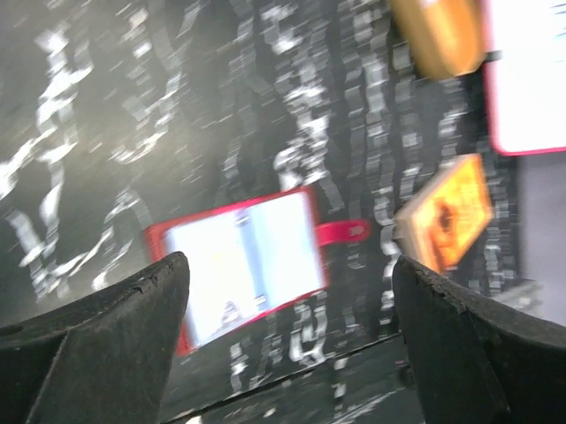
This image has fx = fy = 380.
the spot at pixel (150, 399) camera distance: 111 mm.
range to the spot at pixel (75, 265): 259 mm.
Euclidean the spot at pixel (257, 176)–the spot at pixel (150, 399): 249 mm.
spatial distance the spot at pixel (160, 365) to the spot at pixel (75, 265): 174 mm.
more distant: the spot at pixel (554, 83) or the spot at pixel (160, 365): The spot at pixel (554, 83).
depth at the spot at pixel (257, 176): 344 mm.
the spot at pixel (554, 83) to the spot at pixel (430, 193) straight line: 267 mm.
